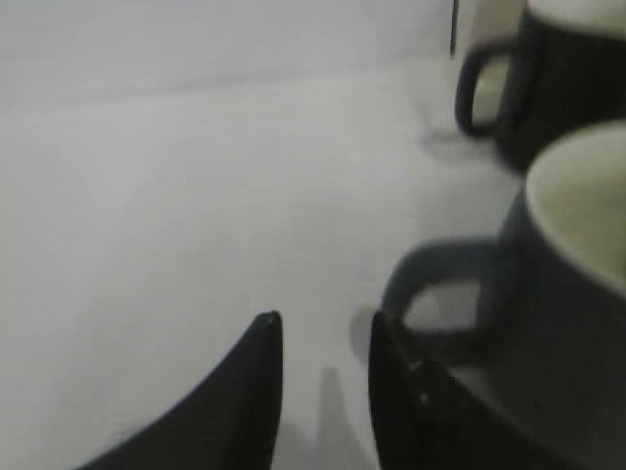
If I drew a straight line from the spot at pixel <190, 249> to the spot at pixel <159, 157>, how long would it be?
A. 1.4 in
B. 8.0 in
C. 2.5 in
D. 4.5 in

D

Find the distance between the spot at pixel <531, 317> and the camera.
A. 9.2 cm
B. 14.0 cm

B

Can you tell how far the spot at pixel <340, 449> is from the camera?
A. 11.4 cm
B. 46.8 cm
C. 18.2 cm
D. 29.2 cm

C

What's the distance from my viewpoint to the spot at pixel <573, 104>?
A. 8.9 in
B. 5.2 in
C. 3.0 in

A

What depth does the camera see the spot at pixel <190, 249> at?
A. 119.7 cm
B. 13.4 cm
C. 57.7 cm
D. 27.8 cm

D

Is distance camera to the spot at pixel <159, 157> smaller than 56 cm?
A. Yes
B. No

A

